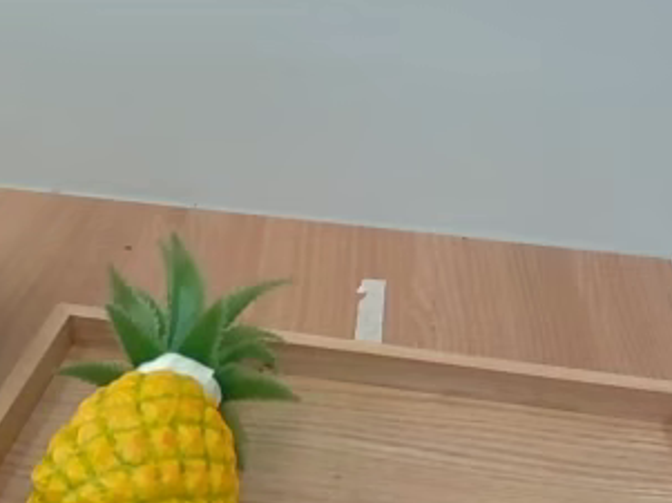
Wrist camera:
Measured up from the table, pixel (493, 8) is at 11.8 cm.
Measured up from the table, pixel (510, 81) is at 8.5 cm.
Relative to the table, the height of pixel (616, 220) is 1.7 cm.
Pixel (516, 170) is 3.9 cm above the table.
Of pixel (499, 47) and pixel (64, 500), pixel (64, 500) is lower.
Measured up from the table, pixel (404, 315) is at 0.0 cm.
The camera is 21.7 cm above the table.
